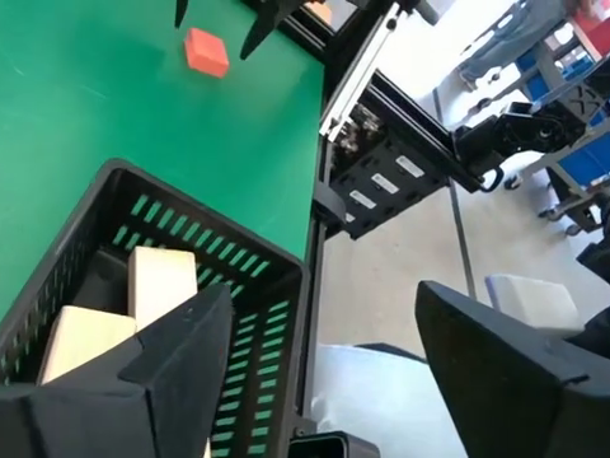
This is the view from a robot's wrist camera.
the red cube at pixel <205, 51> est. width: 3.5 cm
Euclidean the red cube at pixel <205, 51>–the black slatted bin at pixel <122, 253>: 19.1 cm
